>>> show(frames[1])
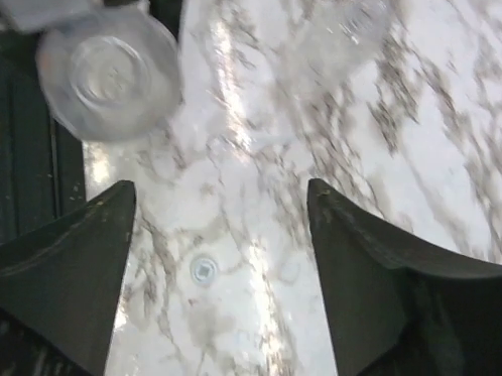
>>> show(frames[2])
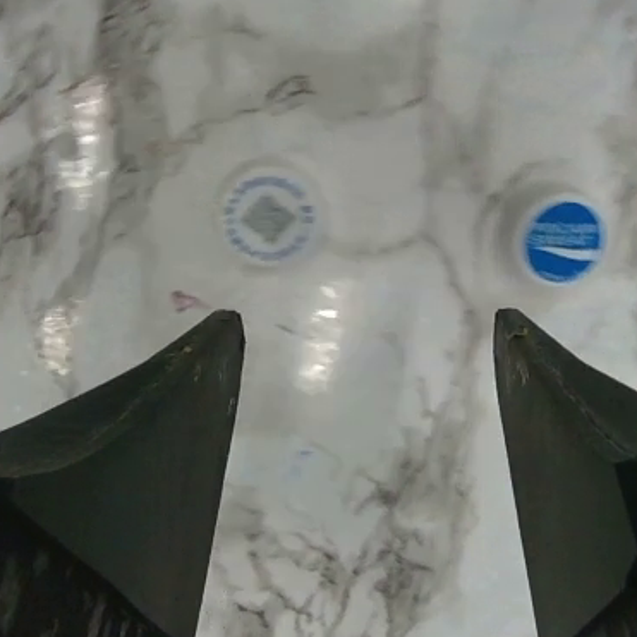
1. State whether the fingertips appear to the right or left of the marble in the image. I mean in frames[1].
left
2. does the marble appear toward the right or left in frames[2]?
left
